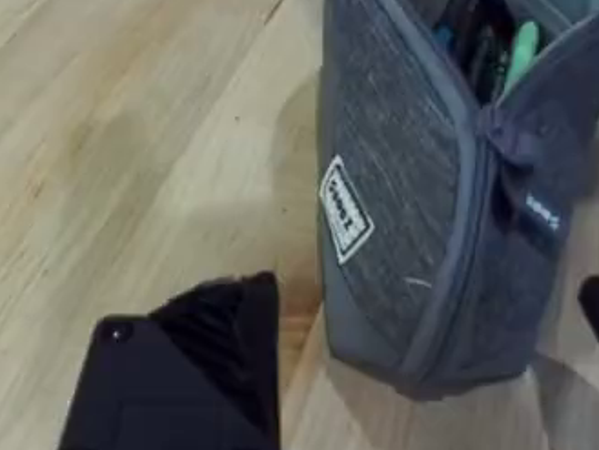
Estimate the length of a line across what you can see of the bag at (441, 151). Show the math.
Actual span ≈ 10.0 cm
Opposite edges: (320, 144), (587, 160)
Span in the image = √((587 − 320)² + (160 − 144)²) = 267 px
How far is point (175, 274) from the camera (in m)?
0.283
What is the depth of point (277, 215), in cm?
30.0
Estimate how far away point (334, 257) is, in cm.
24.9
